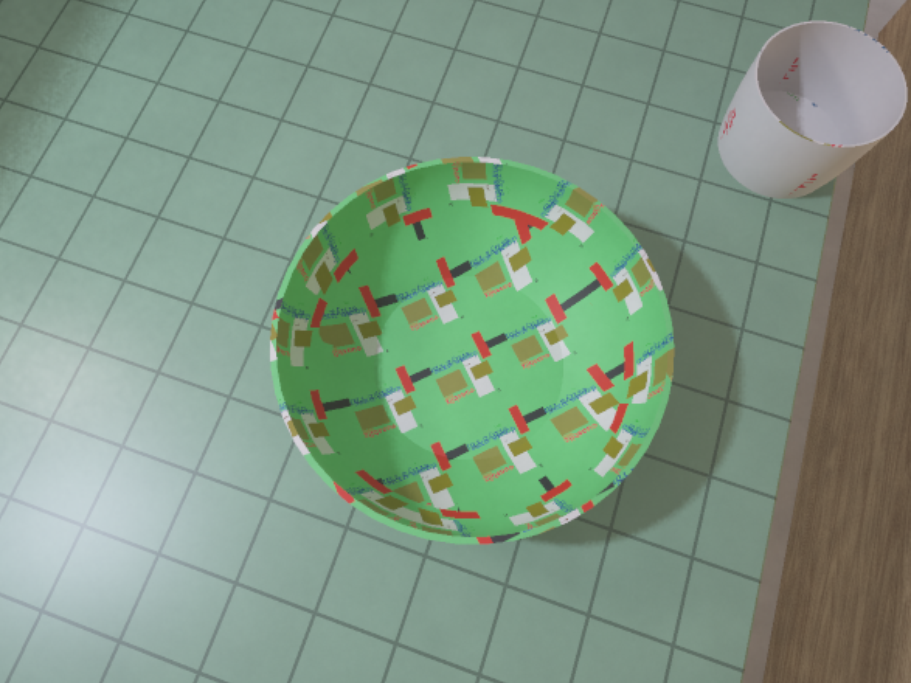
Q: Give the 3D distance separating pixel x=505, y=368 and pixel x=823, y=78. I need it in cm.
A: 29.4
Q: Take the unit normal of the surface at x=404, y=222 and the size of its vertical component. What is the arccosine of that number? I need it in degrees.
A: 55
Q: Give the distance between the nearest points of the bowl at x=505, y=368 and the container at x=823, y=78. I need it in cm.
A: 11.9
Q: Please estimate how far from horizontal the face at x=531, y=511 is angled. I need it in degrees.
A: 62
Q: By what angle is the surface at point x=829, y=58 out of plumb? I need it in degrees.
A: 2
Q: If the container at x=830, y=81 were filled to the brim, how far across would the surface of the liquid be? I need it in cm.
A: 8.7
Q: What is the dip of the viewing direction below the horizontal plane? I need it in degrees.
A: 73
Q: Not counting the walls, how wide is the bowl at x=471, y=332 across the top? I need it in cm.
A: 20.3
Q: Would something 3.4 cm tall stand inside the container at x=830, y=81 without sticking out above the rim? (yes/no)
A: Yes.
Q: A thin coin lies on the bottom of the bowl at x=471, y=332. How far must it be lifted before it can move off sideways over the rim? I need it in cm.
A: 6.4
